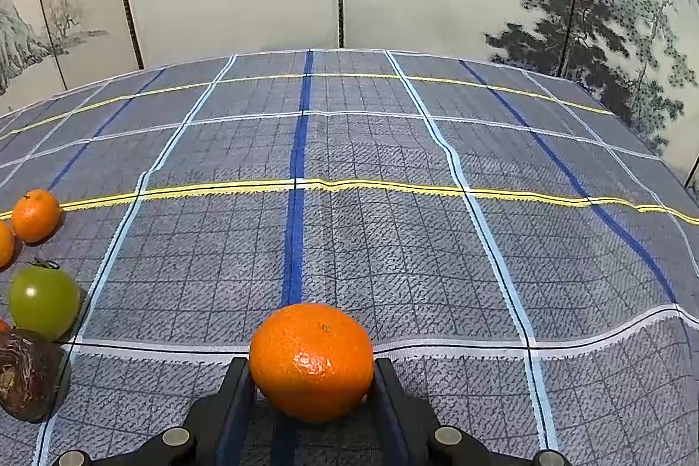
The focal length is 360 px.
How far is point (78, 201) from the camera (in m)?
0.22
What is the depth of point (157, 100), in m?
0.33
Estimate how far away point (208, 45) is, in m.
0.69
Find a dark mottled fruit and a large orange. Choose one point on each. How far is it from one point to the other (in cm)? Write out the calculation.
Dark mottled fruit: pixel (21, 359), depth ≈ 10.6 cm
Large orange: pixel (310, 354), depth ≈ 10.0 cm
Offset across the image ≈ 11.6 cm
Depth offset = 10.6 − 10.0 = 0.6 cm
Distance = √(offset across the image² + depth offset²) = √(11.6² + 0.6²) = 11.6 cm
